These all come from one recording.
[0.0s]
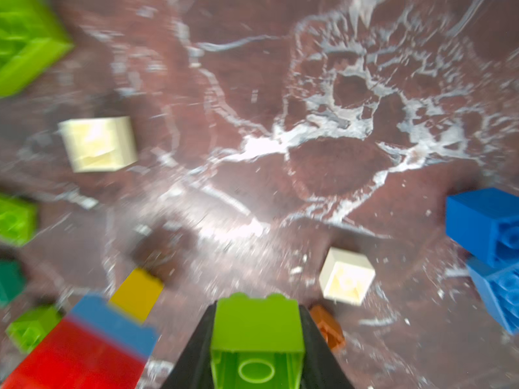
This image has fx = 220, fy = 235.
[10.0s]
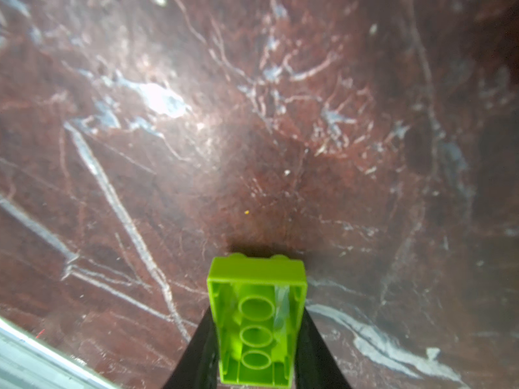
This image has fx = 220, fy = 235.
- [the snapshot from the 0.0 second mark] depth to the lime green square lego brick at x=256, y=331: 7.6 cm
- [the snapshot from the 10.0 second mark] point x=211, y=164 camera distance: 6.9 cm
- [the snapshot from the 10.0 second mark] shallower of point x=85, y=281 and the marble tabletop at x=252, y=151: the marble tabletop at x=252, y=151
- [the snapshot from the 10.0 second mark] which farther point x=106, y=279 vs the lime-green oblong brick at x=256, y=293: point x=106, y=279
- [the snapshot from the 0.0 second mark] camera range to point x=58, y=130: 16.7 cm
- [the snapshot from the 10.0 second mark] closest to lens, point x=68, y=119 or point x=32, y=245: point x=68, y=119
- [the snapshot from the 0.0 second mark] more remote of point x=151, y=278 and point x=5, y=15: point x=151, y=278
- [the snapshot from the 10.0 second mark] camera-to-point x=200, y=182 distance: 7.2 cm
